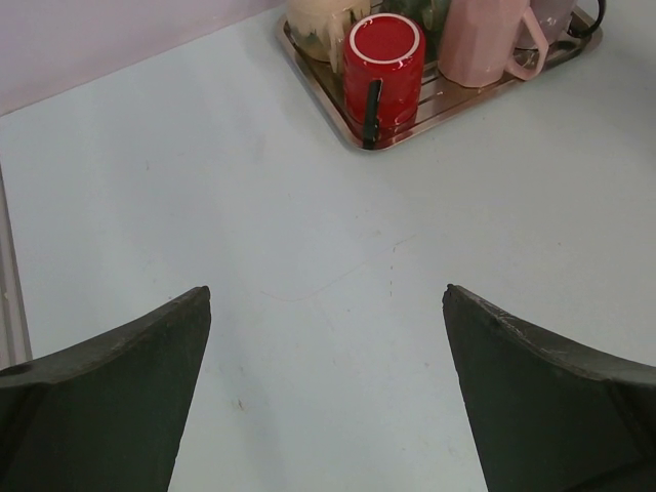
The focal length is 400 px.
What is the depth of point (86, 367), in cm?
7.8
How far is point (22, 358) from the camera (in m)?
0.39
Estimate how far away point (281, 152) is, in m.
0.46
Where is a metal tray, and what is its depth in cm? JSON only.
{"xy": [445, 99], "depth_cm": 46.7}
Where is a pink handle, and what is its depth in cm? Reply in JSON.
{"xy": [514, 67], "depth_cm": 45.1}
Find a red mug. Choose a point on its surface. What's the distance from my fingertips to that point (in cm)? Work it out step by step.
Where the fingertips would meet: pixel (326, 296), depth ~ 14.9 cm
Red mug: pixel (385, 43), depth ~ 39.8 cm
Ahead = object depth - fingertip depth = 39.8 - 14.9 = 24.9 cm
Right of the fingertips ~ 5.6 cm
Down from the fingertips ~ -22.3 cm
Total distance = sqrt(ahead**2 + right**2 + down**2) = sqrt(24.9**2 + 5.6**2 + (-22.3)**2) = 33.9 cm
